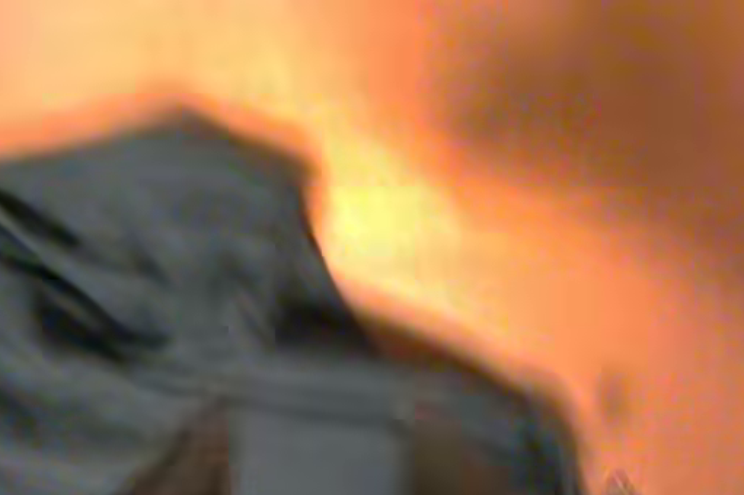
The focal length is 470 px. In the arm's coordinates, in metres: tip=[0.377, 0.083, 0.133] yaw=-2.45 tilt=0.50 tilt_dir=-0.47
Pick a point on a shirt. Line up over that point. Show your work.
Shirt: at (74, 291)
Going straight down, the gripper lands at: (379, 339)
Error right in the image ≈ -0.163 m
Error up in the image ≈ 0.022 m
Image right, in the arm's axes = (cos(yaw), sin(yaw)) = (cos(-2.45), sin(-2.45)) = (-0.770, -0.638)
Image up, in the arm's axes = (-sin(yaw), cos(yaw)) = (0.638, -0.770)
Move = error right · image right + error up · image up = -0.163 · (-0.770, -0.638) + 0.022 · (0.638, -0.770) = (0.140, 0.087) m
New position = tip + move = (0.377, 0.083) + (0.140, 0.087) = (0.517, 0.170) m
Distance to move = √(0.140² + 0.087²) = 0.165 m
Lined up before moving (within 0.02 m)? 0.165 ≥ 0.02, so no
